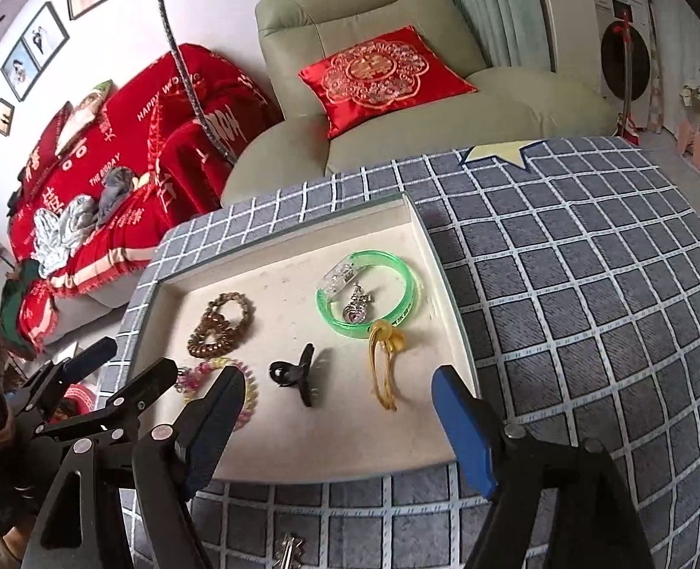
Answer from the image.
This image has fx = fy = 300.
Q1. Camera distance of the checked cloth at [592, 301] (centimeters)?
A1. 17 centimeters.

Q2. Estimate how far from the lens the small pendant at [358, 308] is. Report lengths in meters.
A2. 0.23 meters.

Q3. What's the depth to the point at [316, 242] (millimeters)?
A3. 284 millimeters.

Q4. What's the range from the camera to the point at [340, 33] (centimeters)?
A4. 79 centimeters.

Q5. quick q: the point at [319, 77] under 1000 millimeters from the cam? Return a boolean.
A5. True

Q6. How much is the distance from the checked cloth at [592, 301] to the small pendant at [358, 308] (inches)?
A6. 7 inches.

